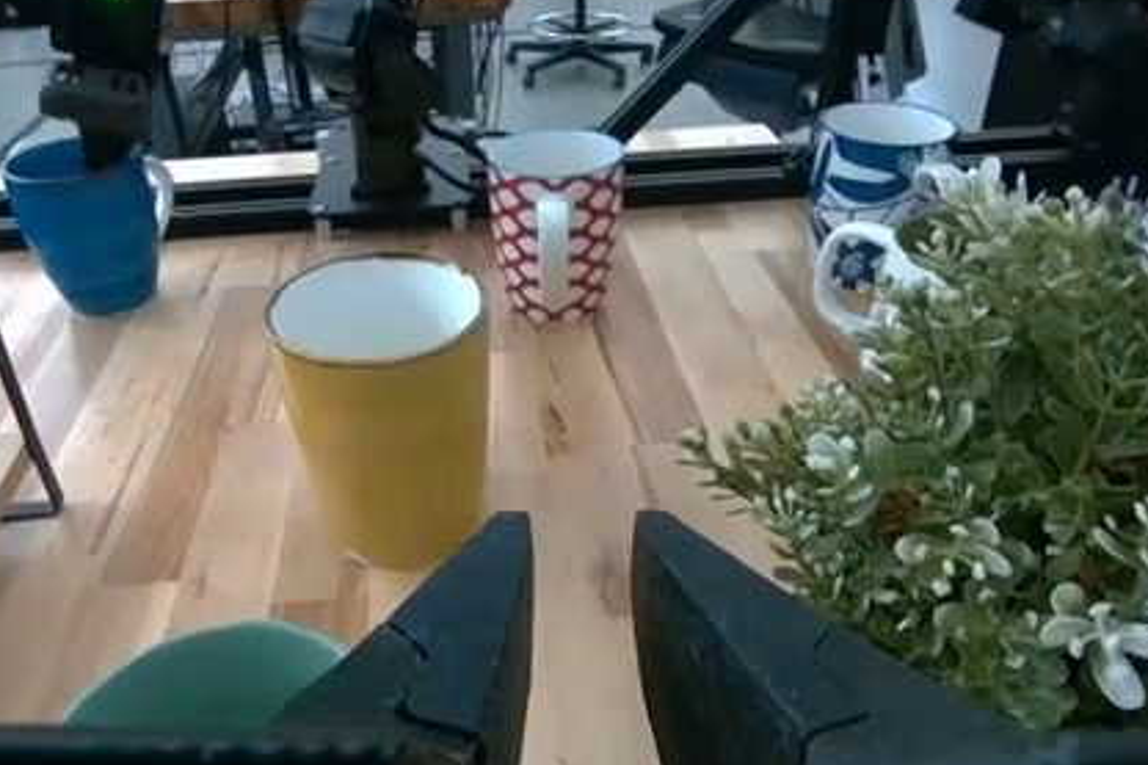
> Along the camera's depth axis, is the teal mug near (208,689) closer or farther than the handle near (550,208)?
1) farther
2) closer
2
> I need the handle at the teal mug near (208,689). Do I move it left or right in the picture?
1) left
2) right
1
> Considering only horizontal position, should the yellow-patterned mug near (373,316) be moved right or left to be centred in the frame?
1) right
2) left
1
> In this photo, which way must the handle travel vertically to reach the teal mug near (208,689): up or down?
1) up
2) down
2
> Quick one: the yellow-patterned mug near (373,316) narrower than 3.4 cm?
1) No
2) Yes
1
